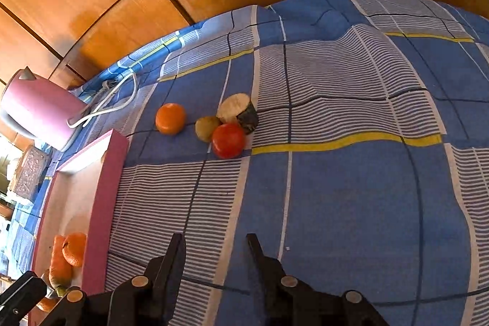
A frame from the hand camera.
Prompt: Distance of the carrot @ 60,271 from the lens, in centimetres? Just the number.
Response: 20.0

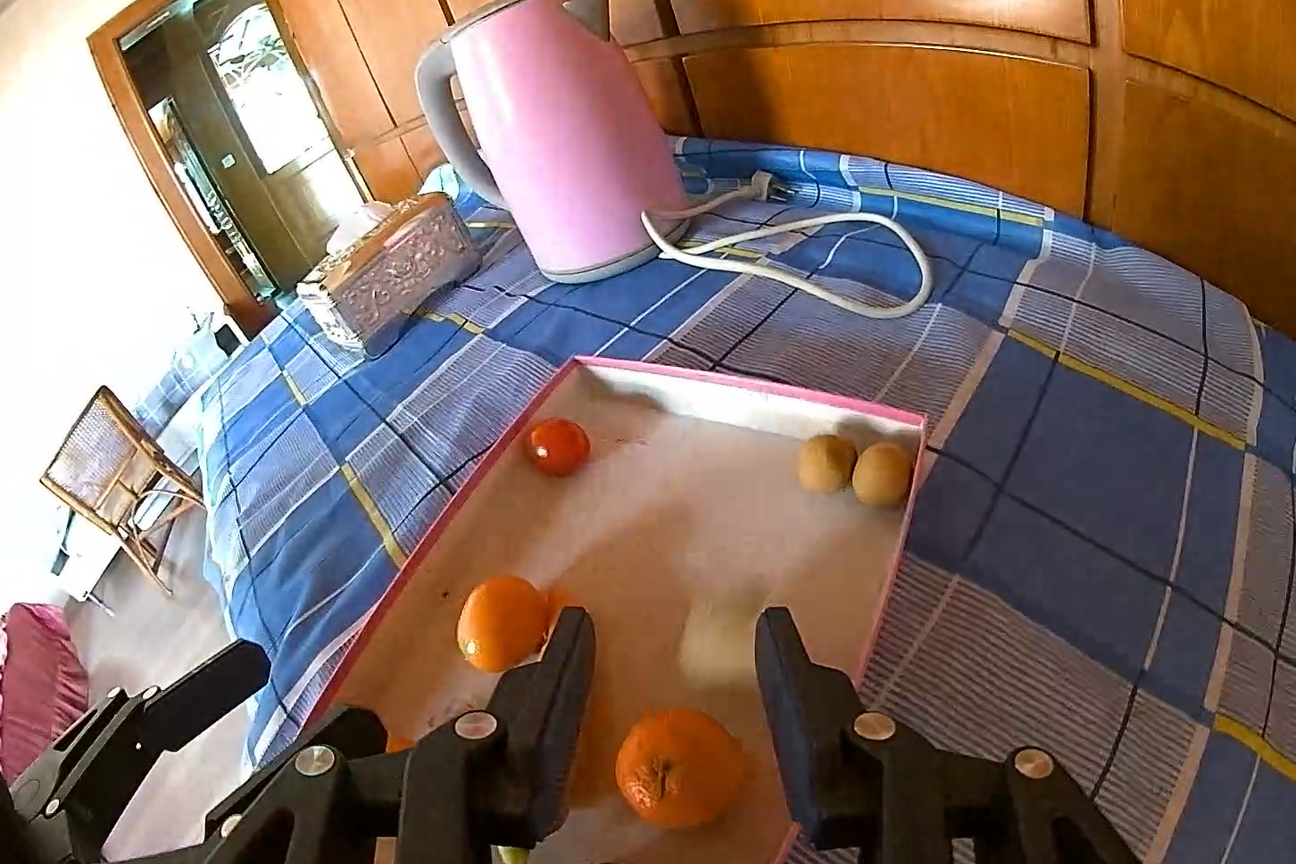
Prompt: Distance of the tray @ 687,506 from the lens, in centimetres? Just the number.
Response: 24.5

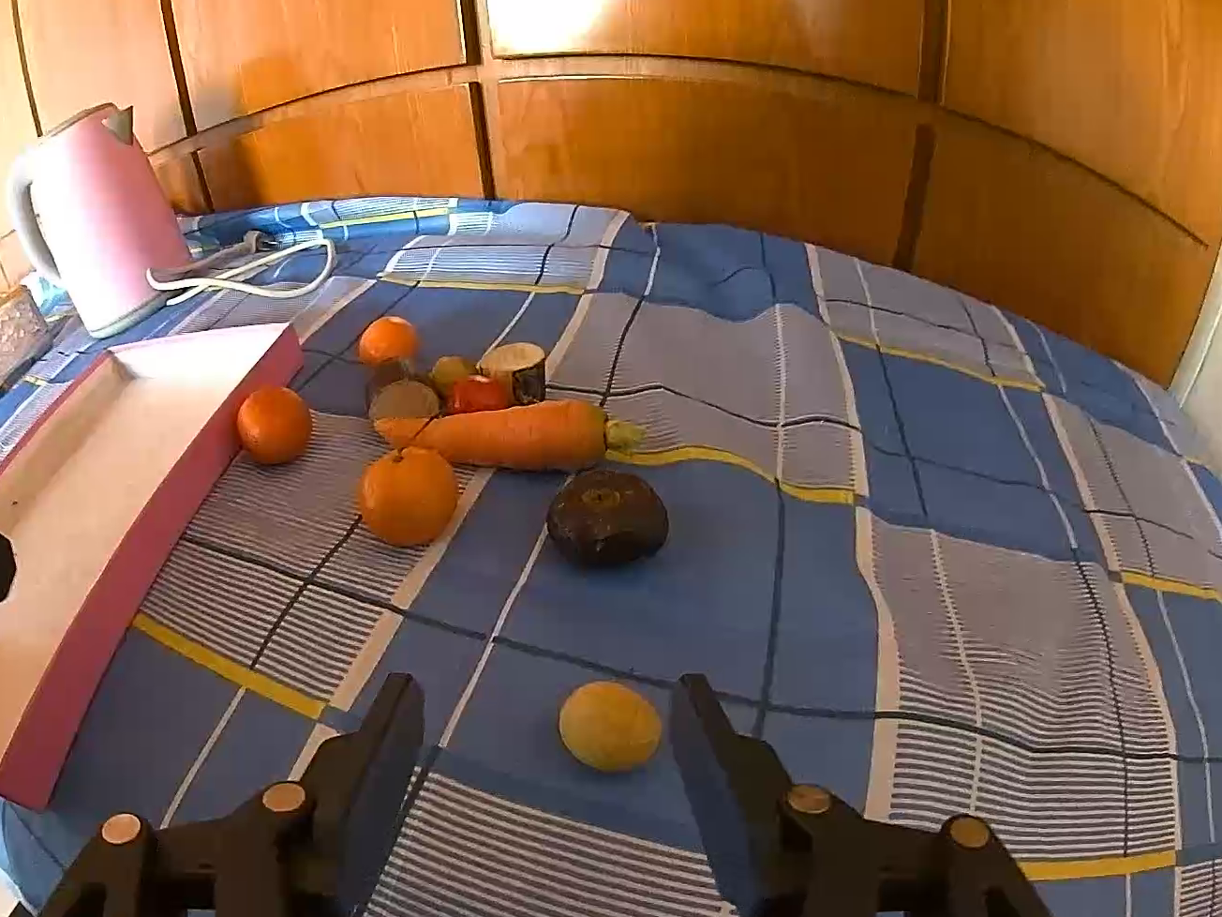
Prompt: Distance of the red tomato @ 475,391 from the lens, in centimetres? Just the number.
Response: 26.9

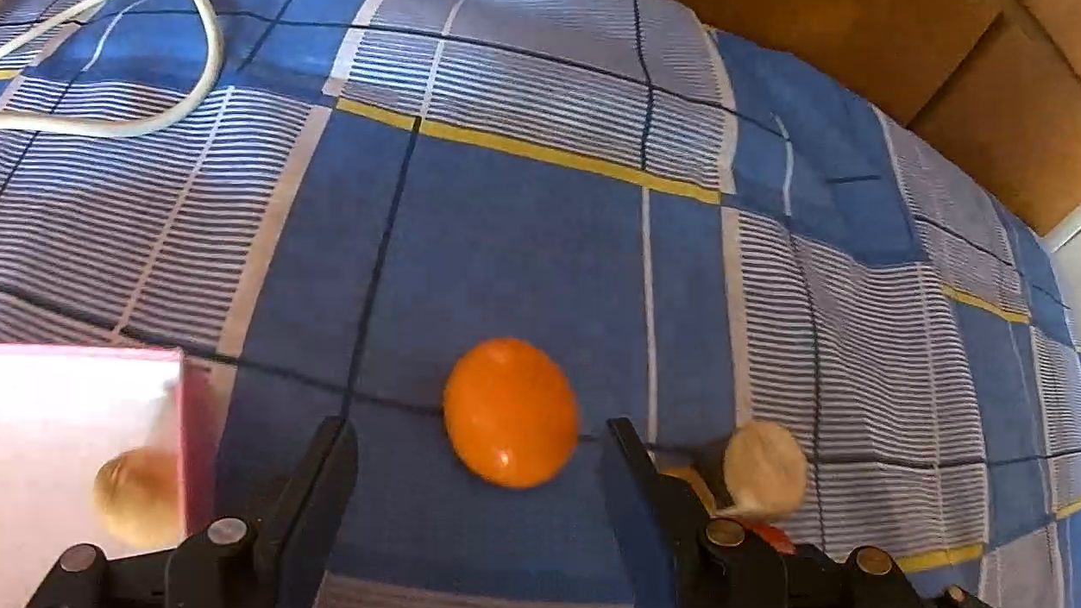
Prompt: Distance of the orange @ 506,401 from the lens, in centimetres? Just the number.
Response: 12.8

